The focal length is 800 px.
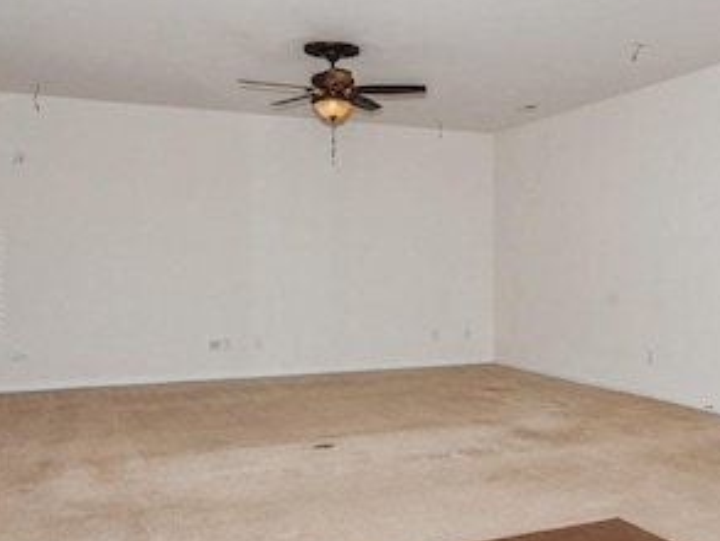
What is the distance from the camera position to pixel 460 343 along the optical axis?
973 centimetres

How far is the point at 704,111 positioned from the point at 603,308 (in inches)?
86.3

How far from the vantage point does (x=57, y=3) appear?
5348 millimetres

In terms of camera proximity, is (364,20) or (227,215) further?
(227,215)

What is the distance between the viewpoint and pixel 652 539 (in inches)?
131

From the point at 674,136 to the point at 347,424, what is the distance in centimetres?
373

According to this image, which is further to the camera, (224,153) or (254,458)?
(224,153)

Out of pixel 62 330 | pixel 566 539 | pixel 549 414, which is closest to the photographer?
pixel 566 539

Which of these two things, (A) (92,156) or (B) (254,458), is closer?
(B) (254,458)

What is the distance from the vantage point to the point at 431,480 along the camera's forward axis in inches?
174

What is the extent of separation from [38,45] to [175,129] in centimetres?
233

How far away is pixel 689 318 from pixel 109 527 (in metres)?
4.92

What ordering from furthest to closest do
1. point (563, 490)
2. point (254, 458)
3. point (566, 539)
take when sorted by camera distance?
point (254, 458) > point (563, 490) > point (566, 539)

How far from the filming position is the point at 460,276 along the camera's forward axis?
32.0ft

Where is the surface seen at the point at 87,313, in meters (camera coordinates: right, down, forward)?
(-2.67, 0.44, 8.40)

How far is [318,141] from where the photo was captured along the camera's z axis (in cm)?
914

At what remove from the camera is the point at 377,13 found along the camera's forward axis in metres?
5.30

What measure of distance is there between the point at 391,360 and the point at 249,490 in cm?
519

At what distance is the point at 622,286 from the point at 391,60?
10.0 feet

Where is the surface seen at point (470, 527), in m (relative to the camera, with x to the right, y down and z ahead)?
(0.51, 1.18, 3.61)

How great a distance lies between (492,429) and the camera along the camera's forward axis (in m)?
5.78

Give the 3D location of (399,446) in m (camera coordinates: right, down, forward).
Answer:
(0.27, 1.17, 5.30)

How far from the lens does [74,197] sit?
8373 millimetres
